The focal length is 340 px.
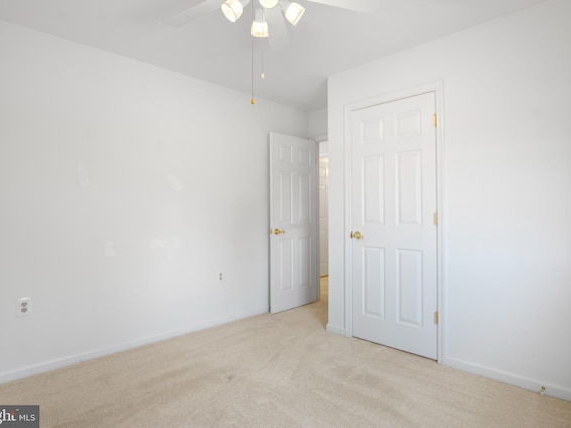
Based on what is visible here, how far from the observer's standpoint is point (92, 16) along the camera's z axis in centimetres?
231

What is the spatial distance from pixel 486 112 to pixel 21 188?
3.30 metres

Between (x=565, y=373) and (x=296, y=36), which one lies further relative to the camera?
(x=296, y=36)

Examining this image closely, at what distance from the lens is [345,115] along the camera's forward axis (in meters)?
3.18

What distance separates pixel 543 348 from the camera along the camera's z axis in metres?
2.16

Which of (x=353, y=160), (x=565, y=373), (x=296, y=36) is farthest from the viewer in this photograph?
(x=353, y=160)

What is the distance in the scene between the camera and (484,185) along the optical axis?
2.39m

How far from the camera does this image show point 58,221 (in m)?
2.57

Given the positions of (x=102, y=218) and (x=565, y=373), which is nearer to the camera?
(x=565, y=373)

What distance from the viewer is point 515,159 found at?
2.26m

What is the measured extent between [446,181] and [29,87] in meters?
3.11

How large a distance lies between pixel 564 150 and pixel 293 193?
2623mm

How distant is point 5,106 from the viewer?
7.79ft

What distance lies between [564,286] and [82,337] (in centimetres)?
339

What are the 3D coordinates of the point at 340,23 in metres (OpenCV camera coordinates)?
(0.38, -1.33, 2.37)

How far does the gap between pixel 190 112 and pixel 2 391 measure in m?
2.56

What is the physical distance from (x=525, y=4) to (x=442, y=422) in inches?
102

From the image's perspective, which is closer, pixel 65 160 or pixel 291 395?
pixel 291 395

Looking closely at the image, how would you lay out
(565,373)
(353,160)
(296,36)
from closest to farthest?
(565,373) → (296,36) → (353,160)

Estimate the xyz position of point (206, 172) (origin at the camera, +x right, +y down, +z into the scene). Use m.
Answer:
(-0.80, -0.42, 3.46)

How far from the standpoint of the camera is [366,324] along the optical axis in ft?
10.0

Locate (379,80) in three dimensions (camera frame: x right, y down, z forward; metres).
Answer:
(0.82, -1.16, 2.95)

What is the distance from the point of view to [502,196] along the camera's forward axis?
2.32 metres
